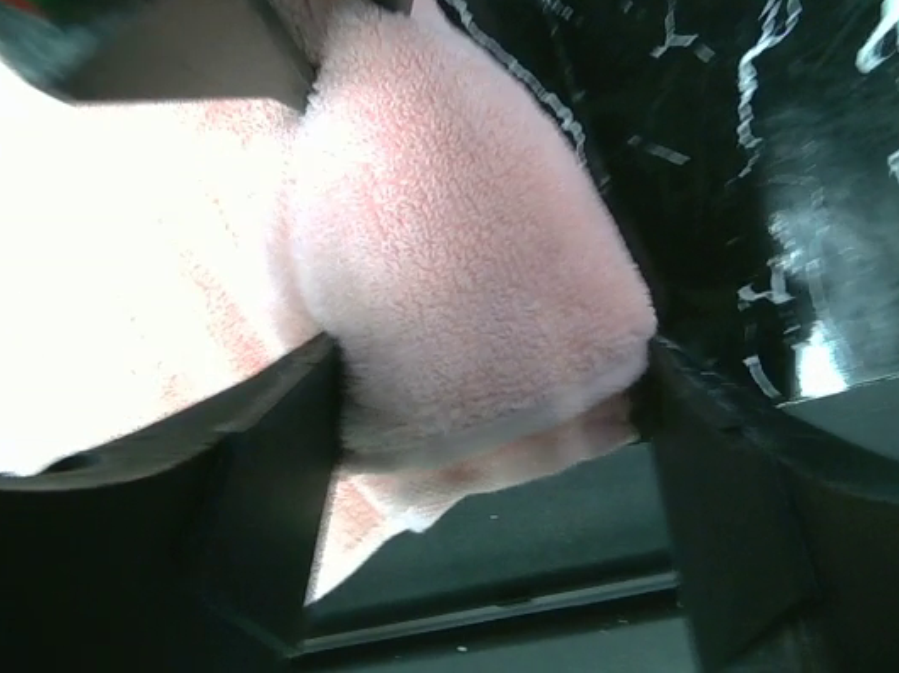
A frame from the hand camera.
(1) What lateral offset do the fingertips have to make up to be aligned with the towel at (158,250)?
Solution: Roughly 9.3 centimetres left for the towel at (158,250).
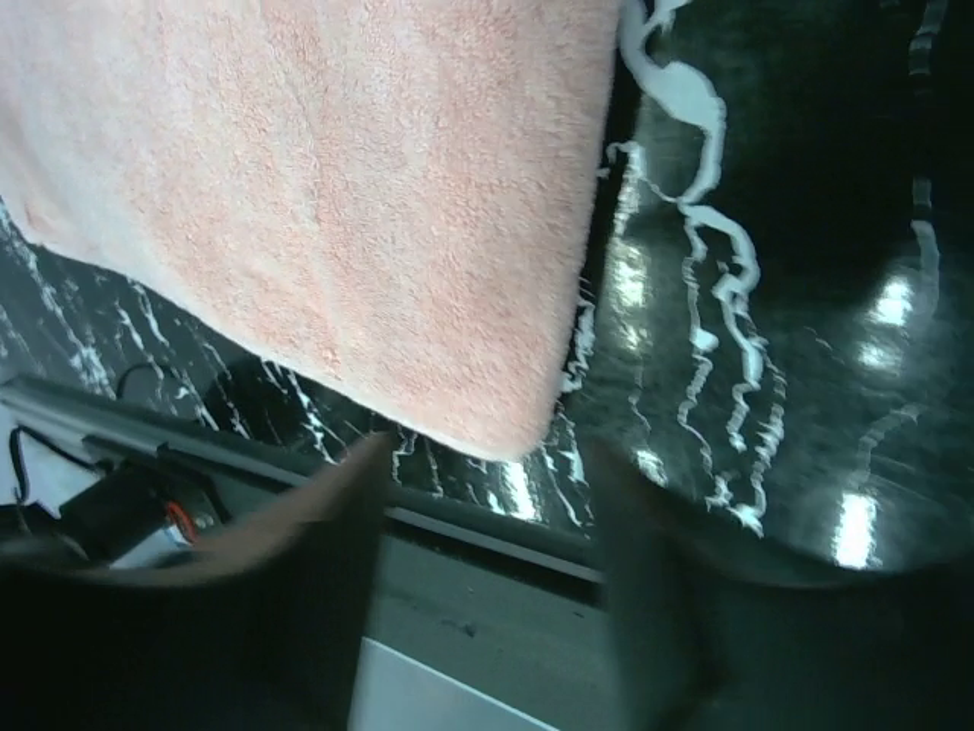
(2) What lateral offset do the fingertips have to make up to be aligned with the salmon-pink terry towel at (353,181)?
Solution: Roughly 4.3 centimetres left for the salmon-pink terry towel at (353,181).
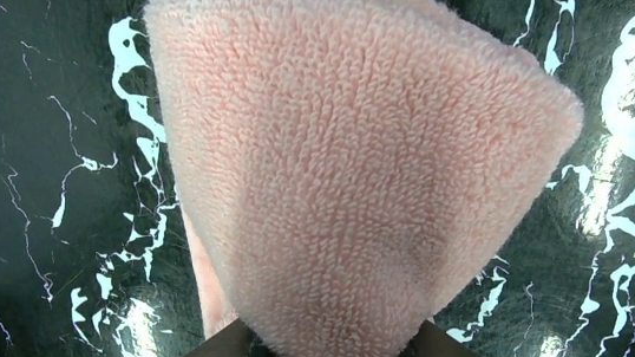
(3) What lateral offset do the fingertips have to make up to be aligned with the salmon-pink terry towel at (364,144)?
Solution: Roughly 0.6 centimetres right for the salmon-pink terry towel at (364,144).
